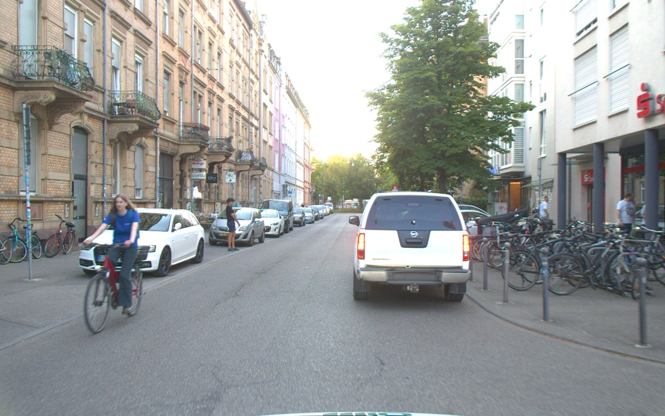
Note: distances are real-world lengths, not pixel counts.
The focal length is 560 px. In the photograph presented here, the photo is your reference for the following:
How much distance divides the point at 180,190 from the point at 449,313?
23.7 meters

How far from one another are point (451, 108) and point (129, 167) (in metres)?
15.7

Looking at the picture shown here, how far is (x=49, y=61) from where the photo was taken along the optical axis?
14.1 meters

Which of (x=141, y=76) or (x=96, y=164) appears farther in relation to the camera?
(x=141, y=76)

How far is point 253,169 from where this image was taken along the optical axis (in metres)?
47.2

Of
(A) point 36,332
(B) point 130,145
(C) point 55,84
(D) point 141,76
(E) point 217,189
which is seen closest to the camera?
(A) point 36,332

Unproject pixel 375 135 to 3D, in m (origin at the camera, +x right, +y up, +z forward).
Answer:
(1.86, 3.22, 27.41)

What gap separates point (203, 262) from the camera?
15304 mm

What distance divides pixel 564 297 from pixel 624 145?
1199cm

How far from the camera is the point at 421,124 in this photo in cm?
3050

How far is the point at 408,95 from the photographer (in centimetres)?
2595

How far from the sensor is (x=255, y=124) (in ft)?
165

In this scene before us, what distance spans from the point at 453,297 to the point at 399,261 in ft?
4.85

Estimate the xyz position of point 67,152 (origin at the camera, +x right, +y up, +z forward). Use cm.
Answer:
(-829, 153, 1716)

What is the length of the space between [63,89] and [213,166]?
20409 millimetres

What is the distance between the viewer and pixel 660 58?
13.7 metres

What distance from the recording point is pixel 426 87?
2710 cm

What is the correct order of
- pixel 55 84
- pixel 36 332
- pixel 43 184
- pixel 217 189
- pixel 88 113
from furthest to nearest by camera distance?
pixel 217 189 > pixel 88 113 > pixel 43 184 > pixel 55 84 > pixel 36 332

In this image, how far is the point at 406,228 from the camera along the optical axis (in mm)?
8422

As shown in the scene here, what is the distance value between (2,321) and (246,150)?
3447cm

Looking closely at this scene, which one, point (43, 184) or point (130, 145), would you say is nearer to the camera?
point (43, 184)

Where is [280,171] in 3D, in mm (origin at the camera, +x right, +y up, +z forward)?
(-6782, 3751, 65596)

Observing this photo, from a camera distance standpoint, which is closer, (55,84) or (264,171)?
(55,84)
